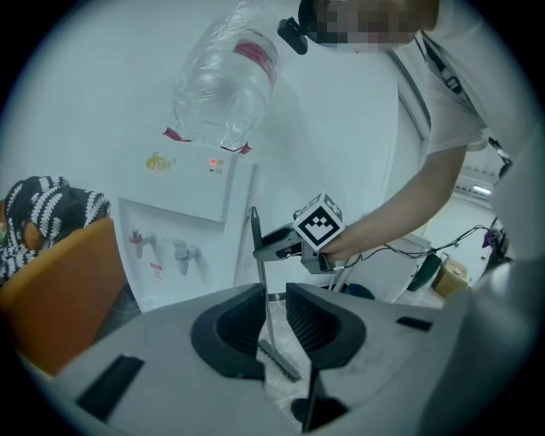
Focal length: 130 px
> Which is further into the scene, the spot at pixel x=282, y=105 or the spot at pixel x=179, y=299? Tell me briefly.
The farther one is the spot at pixel x=282, y=105.
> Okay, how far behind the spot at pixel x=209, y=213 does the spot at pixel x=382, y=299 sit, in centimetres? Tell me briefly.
Looks like 52.5 centimeters.
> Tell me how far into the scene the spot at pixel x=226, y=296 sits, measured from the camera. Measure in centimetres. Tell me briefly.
About 7.8 centimeters from the camera.
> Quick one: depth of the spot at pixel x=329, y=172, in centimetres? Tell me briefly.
The depth is 69.0 centimeters.
